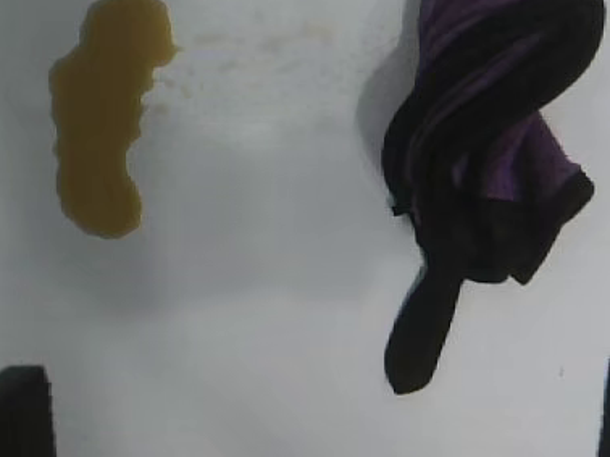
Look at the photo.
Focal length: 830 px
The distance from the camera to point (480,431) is 271 millimeters.
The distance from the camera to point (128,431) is 298 millimeters.
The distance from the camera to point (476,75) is 228 millimeters.
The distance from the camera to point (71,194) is 299 millimeters.
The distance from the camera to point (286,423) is 285 millimeters.
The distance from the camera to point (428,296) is 270 millimeters.
